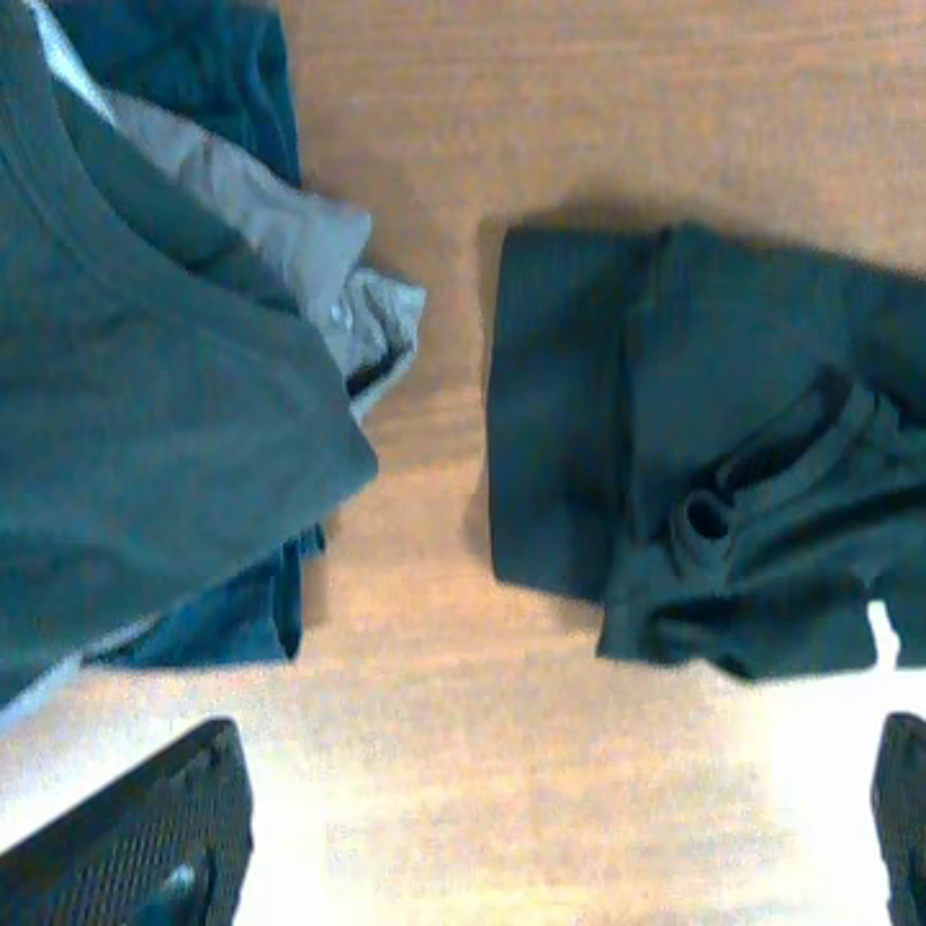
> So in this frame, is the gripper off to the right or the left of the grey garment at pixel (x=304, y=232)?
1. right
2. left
1. right
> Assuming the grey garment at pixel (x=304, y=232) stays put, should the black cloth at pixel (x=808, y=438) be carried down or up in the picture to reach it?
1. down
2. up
2. up
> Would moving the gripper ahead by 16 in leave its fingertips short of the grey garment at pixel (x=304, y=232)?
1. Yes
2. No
2. No
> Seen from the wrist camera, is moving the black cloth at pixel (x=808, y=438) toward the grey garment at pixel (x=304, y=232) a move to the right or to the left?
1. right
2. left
2. left
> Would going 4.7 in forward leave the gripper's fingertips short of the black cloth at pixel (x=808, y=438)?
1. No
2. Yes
2. Yes
